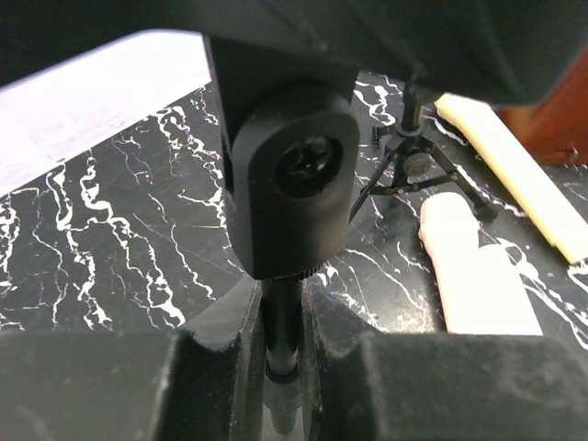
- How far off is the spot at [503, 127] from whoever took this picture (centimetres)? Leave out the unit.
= 35.7
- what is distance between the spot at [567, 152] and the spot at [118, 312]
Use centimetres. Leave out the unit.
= 47.1
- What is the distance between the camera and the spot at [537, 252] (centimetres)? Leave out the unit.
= 32.2
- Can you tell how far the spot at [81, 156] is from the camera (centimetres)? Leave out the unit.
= 47.7
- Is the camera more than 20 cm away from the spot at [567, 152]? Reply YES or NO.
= YES
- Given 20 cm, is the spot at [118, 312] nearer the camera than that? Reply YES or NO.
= NO
